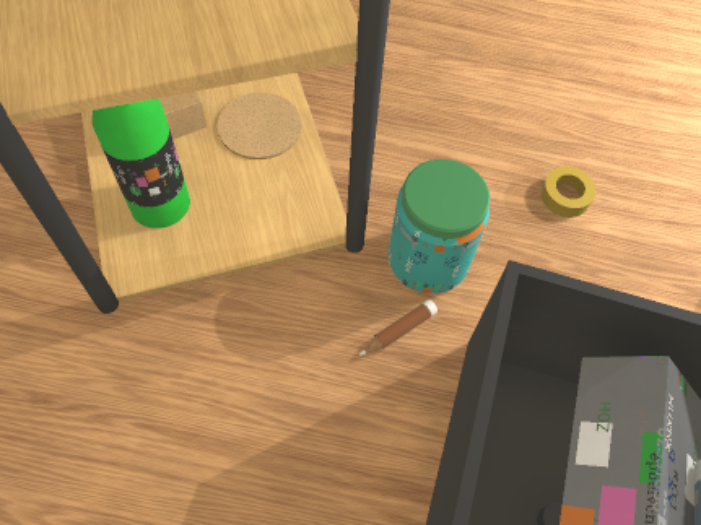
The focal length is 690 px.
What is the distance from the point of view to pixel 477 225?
0.59 m

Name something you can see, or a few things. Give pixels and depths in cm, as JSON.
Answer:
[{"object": "bottle", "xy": [143, 161], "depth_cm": 60.3}, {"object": "coaster", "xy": [259, 125], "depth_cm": 76.1}, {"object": "jar", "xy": [438, 225], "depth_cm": 58.1}]

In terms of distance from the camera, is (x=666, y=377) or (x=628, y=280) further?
(x=628, y=280)

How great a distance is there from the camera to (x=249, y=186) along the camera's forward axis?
728 millimetres

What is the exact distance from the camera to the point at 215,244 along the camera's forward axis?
69.3 centimetres

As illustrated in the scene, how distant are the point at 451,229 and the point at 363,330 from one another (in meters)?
0.14

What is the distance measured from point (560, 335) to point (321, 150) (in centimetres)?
33.1

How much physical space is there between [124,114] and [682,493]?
0.51 meters

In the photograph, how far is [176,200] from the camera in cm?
67.7

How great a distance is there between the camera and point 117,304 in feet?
2.19

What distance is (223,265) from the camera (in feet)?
2.24

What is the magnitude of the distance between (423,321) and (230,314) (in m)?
0.18

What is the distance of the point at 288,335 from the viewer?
0.66 m

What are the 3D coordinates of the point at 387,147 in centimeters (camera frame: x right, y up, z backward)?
(4.2, 13.0, -76.9)

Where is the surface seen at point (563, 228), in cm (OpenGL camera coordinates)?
(22.7, 3.7, -72.7)

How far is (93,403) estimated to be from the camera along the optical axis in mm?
624
